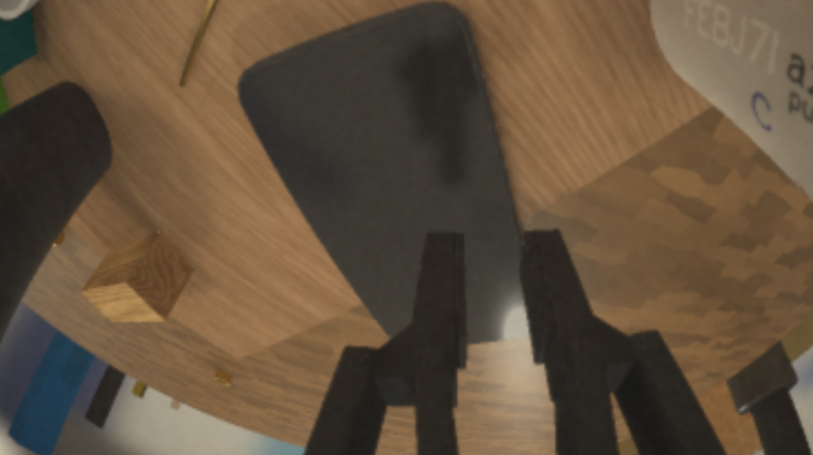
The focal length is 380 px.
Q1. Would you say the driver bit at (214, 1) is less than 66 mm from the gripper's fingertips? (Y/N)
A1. N

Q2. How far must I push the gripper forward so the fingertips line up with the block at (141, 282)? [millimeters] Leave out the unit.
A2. 6

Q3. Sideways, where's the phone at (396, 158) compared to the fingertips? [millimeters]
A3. left by 29

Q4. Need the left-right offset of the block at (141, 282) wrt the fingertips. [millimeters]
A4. left by 167

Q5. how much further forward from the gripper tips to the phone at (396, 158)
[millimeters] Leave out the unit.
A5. 22

